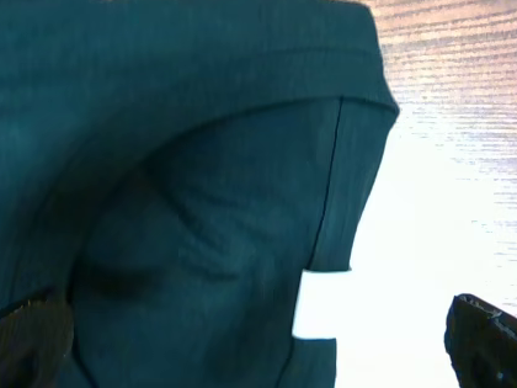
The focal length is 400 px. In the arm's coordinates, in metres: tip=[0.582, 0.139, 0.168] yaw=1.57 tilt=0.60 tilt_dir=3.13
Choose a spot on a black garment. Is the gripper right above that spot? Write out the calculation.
Black garment: at (124, 147)
Spot straight below the gripper: (254, 275)
Offset right in the picture ≈ -0.049 m
Offset up in the picture ≈ 0.049 m
Picture right, in the arm's axes = (cos(yaw), sin(yaw)) = (cos(1.57), sin(1.57)) = (0.001, 1.000)
Picture up, in the arm's axes = (-sin(yaw), cos(yaw)) = (-1.000, 0.001)
Move = offset right × picture right + offset up × picture up = -0.049 × (0.001, 1.000) + 0.049 × (-1.000, 0.001) = (-0.049, -0.049) m
New position = tip + move = (0.582, 0.139) + (-0.049, -0.049) = (0.533, 0.090) m
Length of the move = √((-0.049)² + (-0.049)²) = 0.069 m
Lined up (within 0.02 m)? 0.069 ≥ 0.02, so no
